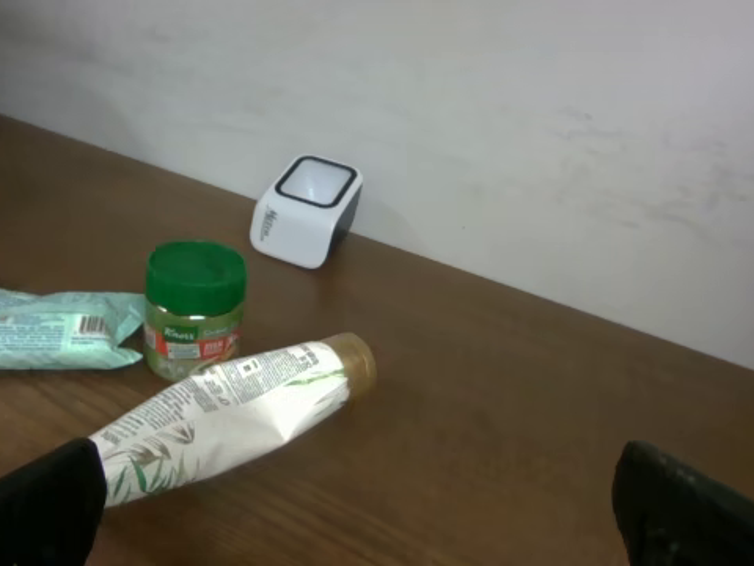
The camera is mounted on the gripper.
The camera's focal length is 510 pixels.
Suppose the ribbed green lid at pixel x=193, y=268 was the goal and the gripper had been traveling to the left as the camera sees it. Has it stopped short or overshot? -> stopped short
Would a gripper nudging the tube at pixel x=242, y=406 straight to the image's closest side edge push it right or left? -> left
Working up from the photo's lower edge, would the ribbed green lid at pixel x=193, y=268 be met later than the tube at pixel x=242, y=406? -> yes
